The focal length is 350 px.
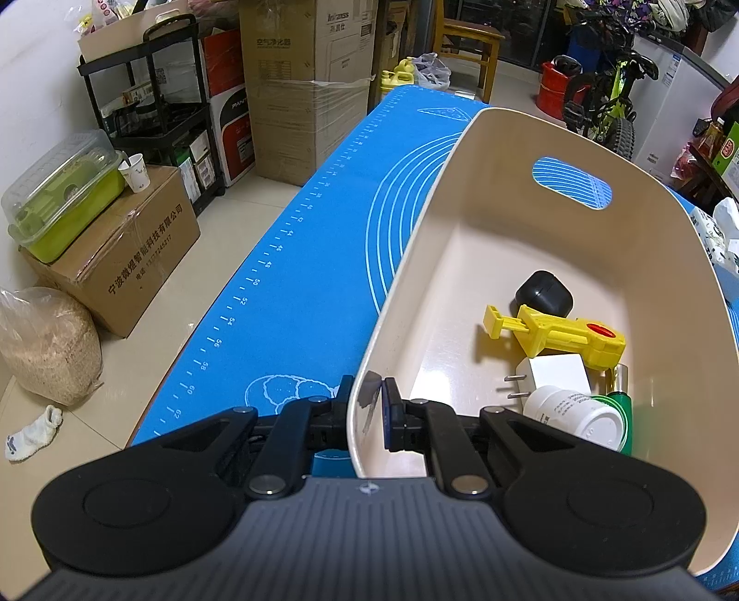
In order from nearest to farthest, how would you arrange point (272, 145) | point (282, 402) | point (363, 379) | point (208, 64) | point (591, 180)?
point (363, 379)
point (282, 402)
point (591, 180)
point (208, 64)
point (272, 145)

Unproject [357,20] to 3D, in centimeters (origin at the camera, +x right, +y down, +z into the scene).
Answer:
(-4.0, -80.0, 73.1)

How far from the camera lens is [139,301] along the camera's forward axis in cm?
70.3

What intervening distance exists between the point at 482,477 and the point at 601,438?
0.119m

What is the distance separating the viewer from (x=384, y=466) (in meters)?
0.177

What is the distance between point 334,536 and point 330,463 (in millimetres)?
149

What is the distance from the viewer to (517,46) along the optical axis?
2.159 metres

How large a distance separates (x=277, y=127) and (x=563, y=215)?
2.859 ft

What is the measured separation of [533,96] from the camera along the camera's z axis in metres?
1.858

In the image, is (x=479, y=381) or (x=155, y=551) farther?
(x=479, y=381)

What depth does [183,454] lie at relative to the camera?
0.205 feet

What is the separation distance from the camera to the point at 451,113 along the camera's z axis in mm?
470

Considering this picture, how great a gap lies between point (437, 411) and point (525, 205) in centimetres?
25.6

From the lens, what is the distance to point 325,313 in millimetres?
245

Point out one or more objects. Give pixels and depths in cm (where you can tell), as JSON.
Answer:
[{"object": "sack", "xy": [46, 342]}, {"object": "black case", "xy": [544, 292], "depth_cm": 23.8}, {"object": "bicycle", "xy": [610, 107], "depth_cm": 73.2}, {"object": "white plug", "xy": [552, 370], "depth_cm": 19.9}, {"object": "black shelf", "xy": [153, 116], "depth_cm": 67.6}, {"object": "white bottle", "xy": [578, 416], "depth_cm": 13.7}]

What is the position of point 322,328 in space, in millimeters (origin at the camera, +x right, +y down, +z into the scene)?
(-34, 17, 237)

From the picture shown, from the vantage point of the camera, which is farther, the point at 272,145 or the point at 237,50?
the point at 272,145

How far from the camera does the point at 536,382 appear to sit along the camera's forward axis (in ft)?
0.633
